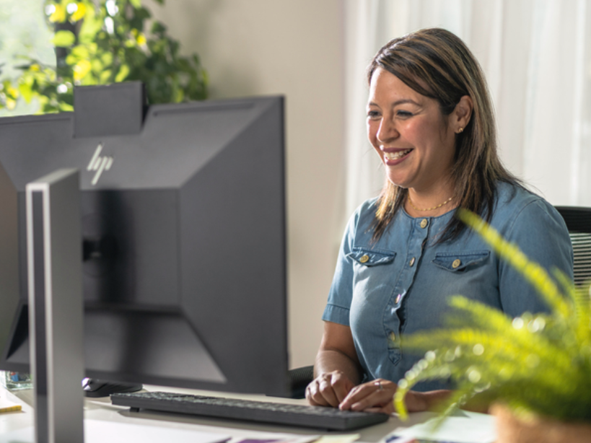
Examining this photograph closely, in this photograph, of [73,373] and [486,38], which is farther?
[486,38]

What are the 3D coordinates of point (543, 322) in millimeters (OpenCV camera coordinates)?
(222, 91, 682)

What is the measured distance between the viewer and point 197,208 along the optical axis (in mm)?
945

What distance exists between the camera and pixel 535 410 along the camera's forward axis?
0.65 meters

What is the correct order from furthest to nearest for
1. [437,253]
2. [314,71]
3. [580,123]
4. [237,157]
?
[314,71]
[580,123]
[437,253]
[237,157]

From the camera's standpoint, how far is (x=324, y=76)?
2.91 meters

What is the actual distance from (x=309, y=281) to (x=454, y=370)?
2319 mm

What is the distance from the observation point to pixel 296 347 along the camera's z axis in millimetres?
3030

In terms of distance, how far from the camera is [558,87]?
7.83 feet

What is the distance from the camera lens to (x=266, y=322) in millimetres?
906

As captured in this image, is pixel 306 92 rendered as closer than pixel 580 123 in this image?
No

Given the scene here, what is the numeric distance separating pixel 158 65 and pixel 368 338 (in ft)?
5.48

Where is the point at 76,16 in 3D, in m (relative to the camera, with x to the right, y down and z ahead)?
(-0.81, -0.76, 2.89)

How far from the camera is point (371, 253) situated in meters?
1.72

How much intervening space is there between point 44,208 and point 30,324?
15 cm

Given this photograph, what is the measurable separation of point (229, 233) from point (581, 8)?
1839mm

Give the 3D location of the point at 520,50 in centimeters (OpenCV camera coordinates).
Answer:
(72, -55, 246)

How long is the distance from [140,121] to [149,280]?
8.1 inches

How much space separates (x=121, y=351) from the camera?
102 centimetres

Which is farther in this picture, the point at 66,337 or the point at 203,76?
the point at 203,76

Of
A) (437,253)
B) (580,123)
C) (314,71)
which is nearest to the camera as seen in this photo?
(437,253)

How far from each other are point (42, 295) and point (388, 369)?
84cm

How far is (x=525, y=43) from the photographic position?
245cm
